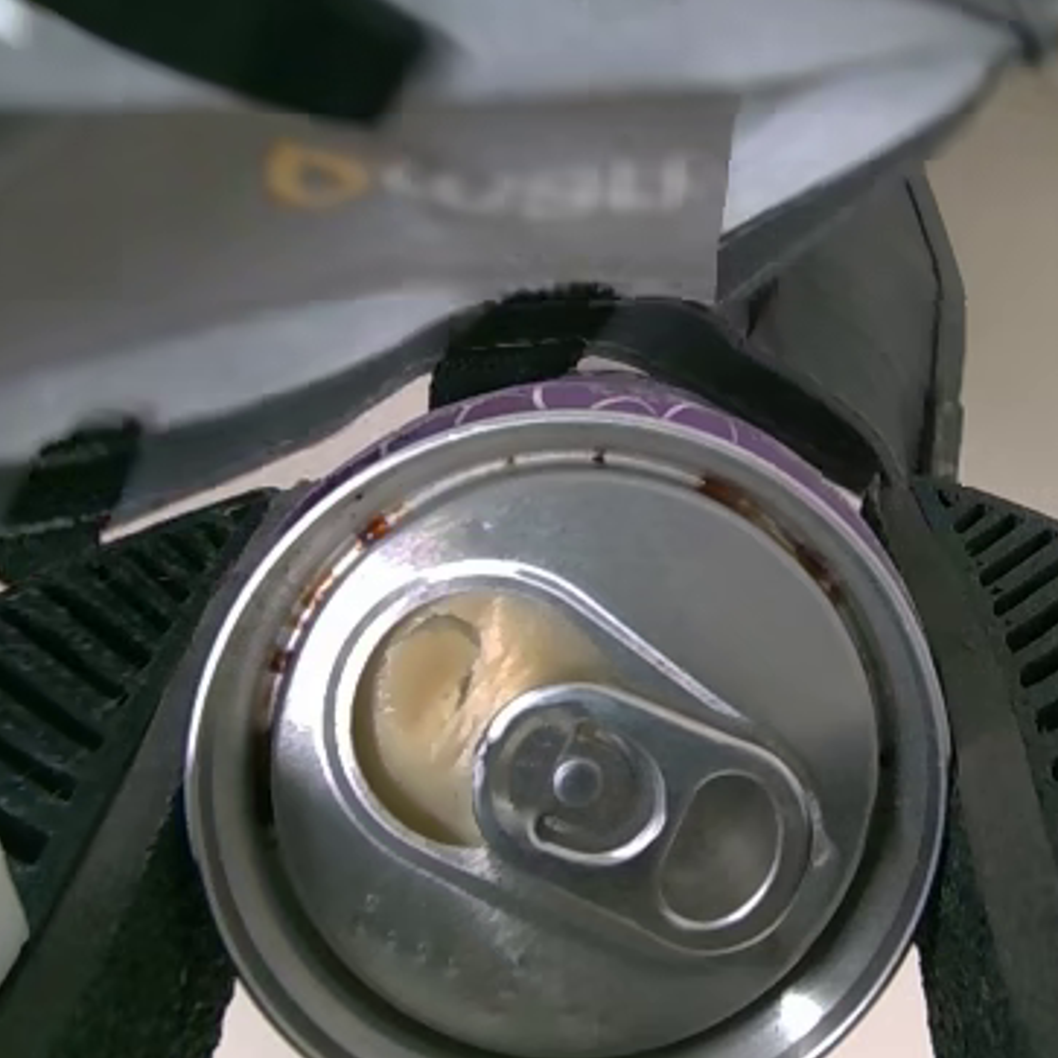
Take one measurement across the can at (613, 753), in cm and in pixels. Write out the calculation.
True size ≈ 5.5 cm
Opposite edges: (206, 878), (928, 658)
Apparent size = √((928 − 206)² + (878 − 658)²) = 755 px
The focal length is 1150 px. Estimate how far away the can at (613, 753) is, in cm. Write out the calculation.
Depth = focal length × true size ÷ apparent size = 1150 × 5.5 ÷ 755 = 8.4 cm
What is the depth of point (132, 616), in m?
0.092
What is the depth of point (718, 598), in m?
0.087
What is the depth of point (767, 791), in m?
0.084
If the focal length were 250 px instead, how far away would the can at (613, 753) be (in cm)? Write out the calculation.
Depth = focal length × true size ÷ apparent size = 250 × 5.5 ÷ 755 = 1.8 cm
